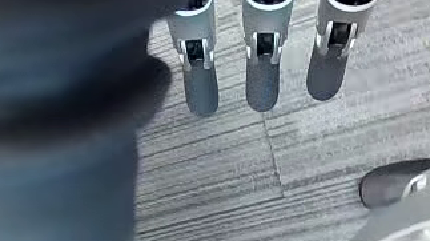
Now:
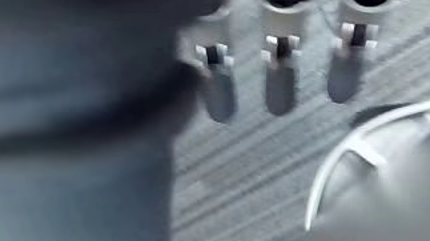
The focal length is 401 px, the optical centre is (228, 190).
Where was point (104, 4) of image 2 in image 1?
on the gripper
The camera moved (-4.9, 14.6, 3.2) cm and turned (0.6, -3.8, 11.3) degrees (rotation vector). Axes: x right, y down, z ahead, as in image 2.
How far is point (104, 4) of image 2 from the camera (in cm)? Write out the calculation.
Match in image 1: it moves with the camera, so can't triangulate
Depth ≈ 5.2 cm
